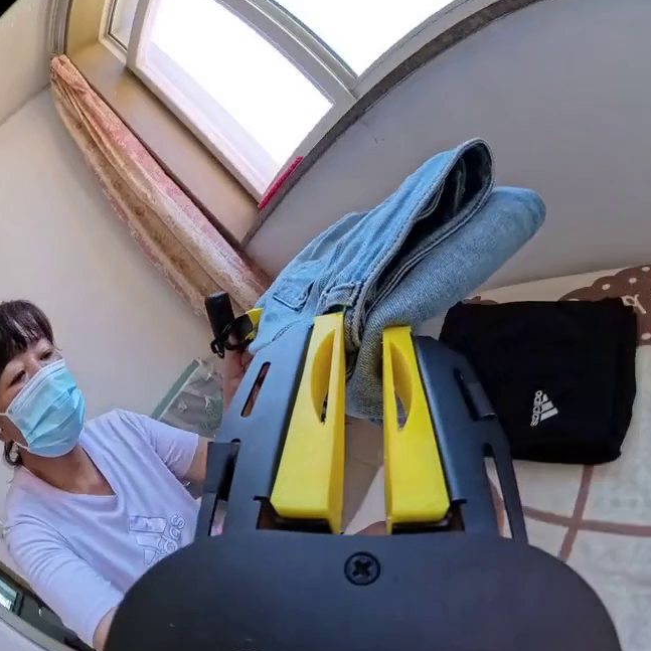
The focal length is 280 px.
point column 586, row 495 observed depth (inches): 7.4
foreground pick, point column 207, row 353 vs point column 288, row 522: point column 288, row 522
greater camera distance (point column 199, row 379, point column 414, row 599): point column 199, row 379
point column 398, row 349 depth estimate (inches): 3.9
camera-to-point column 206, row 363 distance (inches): 51.3
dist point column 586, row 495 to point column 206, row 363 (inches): 55.6
